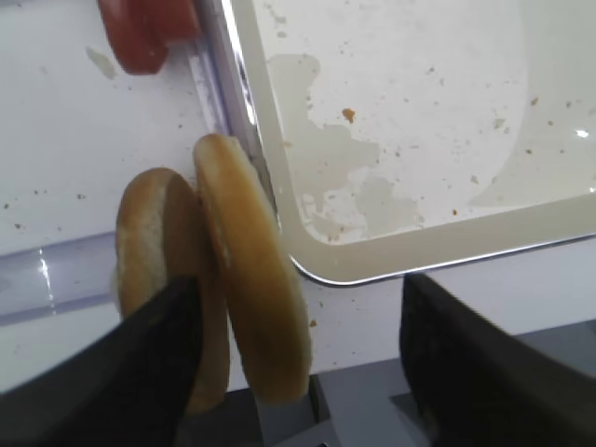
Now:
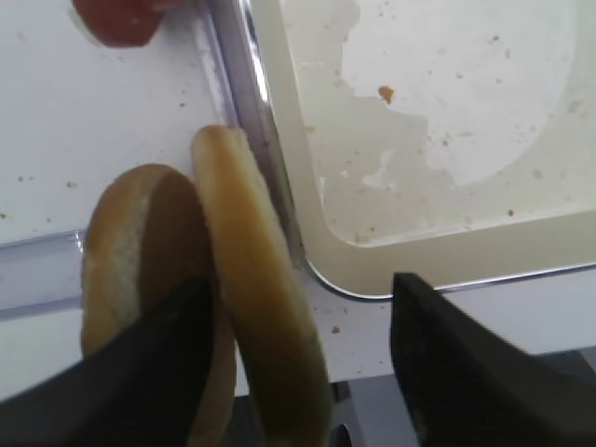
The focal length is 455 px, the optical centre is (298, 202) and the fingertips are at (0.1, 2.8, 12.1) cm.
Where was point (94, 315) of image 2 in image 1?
[131, 269]
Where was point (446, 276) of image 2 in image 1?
[406, 263]
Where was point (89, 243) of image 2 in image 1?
[119, 221]
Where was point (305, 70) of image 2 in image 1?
[284, 97]
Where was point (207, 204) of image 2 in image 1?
[211, 186]
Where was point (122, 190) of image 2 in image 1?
[143, 181]
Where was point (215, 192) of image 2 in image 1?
[217, 175]
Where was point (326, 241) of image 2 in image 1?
[303, 240]
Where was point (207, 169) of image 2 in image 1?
[209, 161]
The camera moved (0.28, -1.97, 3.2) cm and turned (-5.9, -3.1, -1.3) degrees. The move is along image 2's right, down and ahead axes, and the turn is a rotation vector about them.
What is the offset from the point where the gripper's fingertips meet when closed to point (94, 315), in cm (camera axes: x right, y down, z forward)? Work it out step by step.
Same point in image 1: (131, 269)
Lens distortion: small
Without the rotation = (131, 269) rotated by (5.9, 3.1, 1.3) degrees = (159, 217)
Shift in y = 217 - 315 = -98 px
Pixels from centre = 217 - 202 = 15 px
Depth = (focal length * move down - pixels from centre * move ahead) / shift = (455 * (-1.97) - 15 * 3.2) / (-98) = (-896.35 - 48) / (-98) = -944.35 / (-98) = 9.6 cm
Right of the camera = (x - centre x) * depth / focal length = (94 - 298) * 9.6 / 455 = -4.3 cm
Down from the camera = (y - centre y) * depth / focal length = (315 - 202) * 9.6 / 455 = 2.4 cm
From the fingertips = (right, down, depth) - fingertips = (-4.3, 2.4, 9.6) - (0.1, 2.8, 12.1) = (-4.4, -0.4, -2.5) cm
Between the fingers? maybe
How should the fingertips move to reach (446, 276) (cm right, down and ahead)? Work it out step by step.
Same point in image 1: (406, 263)
Lens distortion: small
Without the rotation = (406, 263) rotated by (5.9, 3.1, 1.3) degrees = (430, 219)
Shift in y = 219 - 276 = -57 px
Pixels from centre = 219 - 202 = 17 px
Depth = (focal length * move down - pixels from centre * move ahead) / shift = (455 * (-1.97) - 17 * 3.2) / (-57) = (-896.35 - 54.4) / (-57) = -950.75 / (-57) = 16.7 cm
Right of the camera = (x - centre x) * depth / focal length = (446 - 298) * 16.7 / 455 = 5.4 cm
Down from the camera = (y - centre y) * depth / focal length = (276 - 202) * 16.7 / 455 = 2.7 cm
From the fingertips = (right, down, depth) - fingertips = (5.4, 2.7, 16.7) - (0.1, 2.8, 12.1) = (5.3, -0.1, 4.6) cm
Between the fingers? no
